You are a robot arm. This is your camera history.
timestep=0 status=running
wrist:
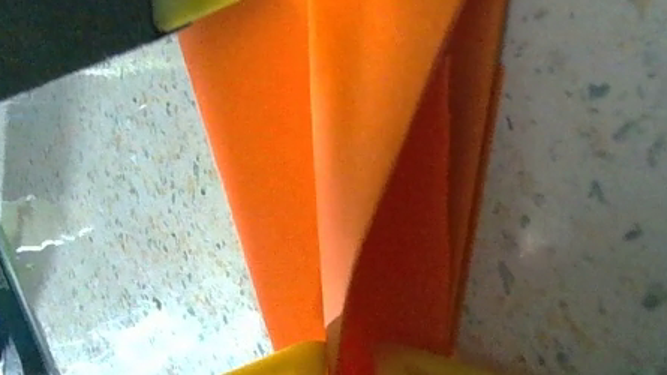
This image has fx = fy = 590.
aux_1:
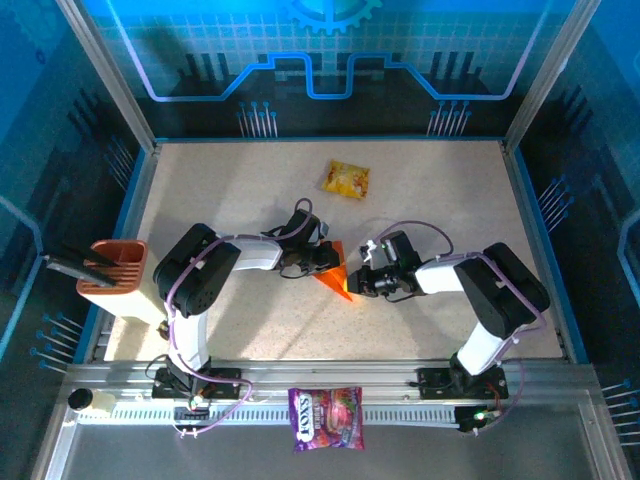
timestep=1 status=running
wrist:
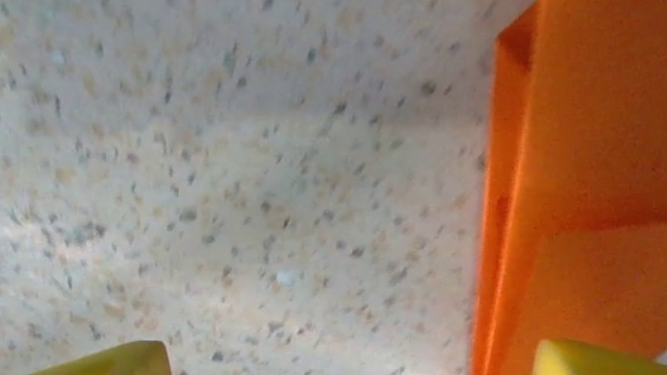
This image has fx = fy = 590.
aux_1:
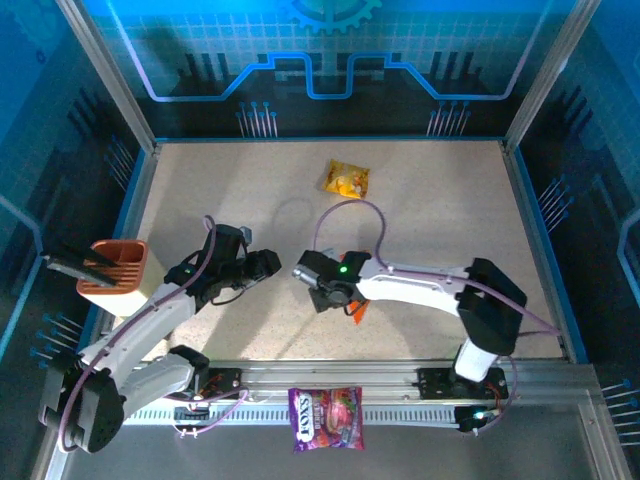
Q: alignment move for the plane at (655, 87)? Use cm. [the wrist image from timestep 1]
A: Move 7.2 cm right and 2.5 cm up to align with the plane at (655, 87).
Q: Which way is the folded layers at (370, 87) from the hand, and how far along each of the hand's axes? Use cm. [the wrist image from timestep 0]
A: To get to the folded layers at (370, 87): 0.3 cm right, 4.2 cm up and 1.5 cm forward.
